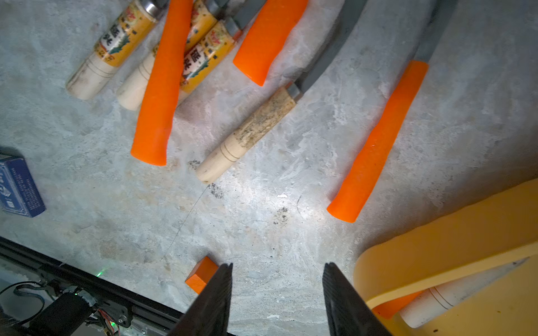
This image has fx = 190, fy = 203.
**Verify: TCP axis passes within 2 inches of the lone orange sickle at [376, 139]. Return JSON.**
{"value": false}

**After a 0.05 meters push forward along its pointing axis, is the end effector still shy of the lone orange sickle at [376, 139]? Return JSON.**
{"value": true}

